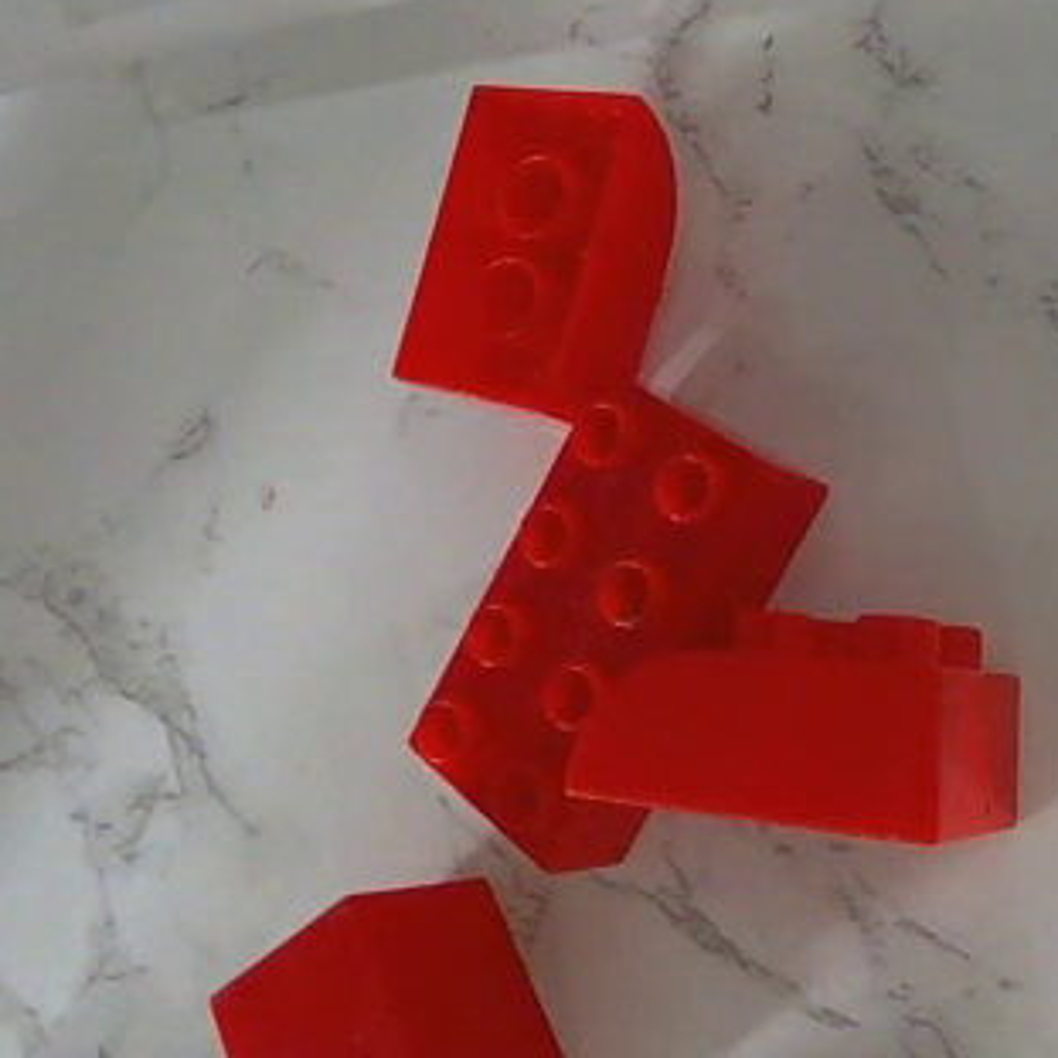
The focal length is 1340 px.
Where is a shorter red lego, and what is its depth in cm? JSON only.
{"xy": [872, 729], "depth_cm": 14.7}
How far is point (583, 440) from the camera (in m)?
0.186
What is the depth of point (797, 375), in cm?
19.5
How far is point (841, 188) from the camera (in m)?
0.197
